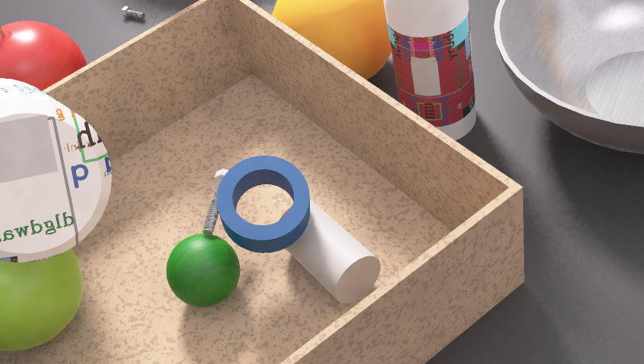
Operator: Looking at this photo, what's the depth of the bolt @ (132,13)?
(a) 662 millimeters
(b) 1016 millimeters
Robot: (a)
Operator: Looking at this photo, what's the depth of the ball @ (203,270)?
(a) 145 millimeters
(b) 84 millimeters
(c) 424 millimeters
(d) 248 millimeters
Robot: (c)
Operator: Looking at this photo, what's the depth of the cylinder @ (335,257)?
(a) 420 millimeters
(b) 710 millimeters
Robot: (a)
Operator: Looking at this photo, what's the depth of the spot at (261,138)?
(a) 535 millimeters
(b) 1106 millimeters
Robot: (a)
Operator: Looking at this photo, what's the depth of the spot at (440,51)?
(a) 453 millimeters
(b) 2117 millimeters
(c) 209 millimeters
(d) 979 millimeters
Robot: (a)
Operator: Looking at this photo, what's the depth of the spot at (201,287)?
(a) 127 millimeters
(b) 232 millimeters
(c) 425 millimeters
Robot: (c)
Operator: How far is the spot at (277,196) from me, looking through this camera?
(a) 497 millimeters
(b) 274 millimeters
Robot: (a)
